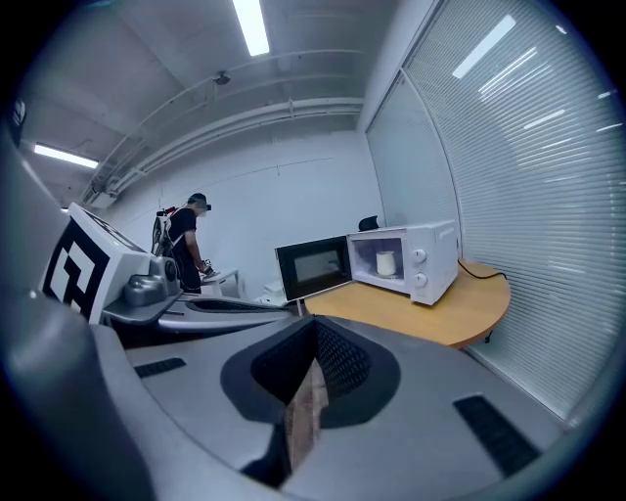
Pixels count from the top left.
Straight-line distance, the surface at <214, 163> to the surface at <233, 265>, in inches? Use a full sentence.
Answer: Measured point to point, the surface at <214, 163> and the surface at <233, 265> are 72.4in apart.
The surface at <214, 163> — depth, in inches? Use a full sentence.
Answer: From the lens, the surface at <214, 163> is about 83.9in away.
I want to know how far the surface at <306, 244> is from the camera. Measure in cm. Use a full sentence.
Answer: From the lens, the surface at <306, 244> is about 66.5cm away.
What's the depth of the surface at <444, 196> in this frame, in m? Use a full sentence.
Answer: The camera is separated from the surface at <444, 196> by 0.898m.
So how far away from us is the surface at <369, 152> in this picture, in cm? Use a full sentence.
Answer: Measured from the camera, the surface at <369, 152> is 188.6cm away.
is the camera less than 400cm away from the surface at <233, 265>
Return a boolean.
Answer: True
